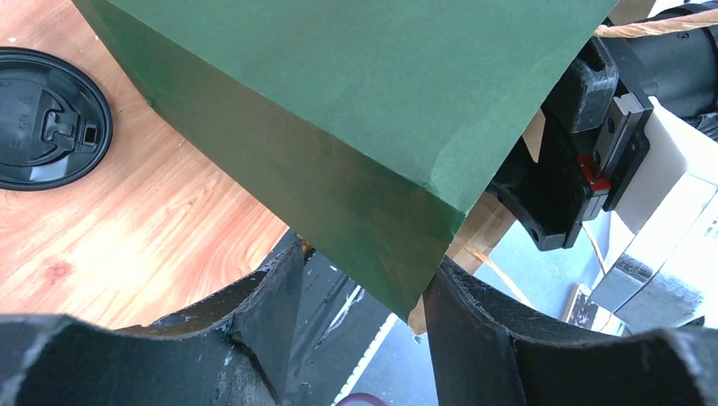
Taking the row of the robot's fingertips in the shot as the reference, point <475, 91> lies above it.
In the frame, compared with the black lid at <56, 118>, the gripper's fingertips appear lower.
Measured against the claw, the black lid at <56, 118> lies left.
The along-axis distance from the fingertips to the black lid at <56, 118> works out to 12 cm.
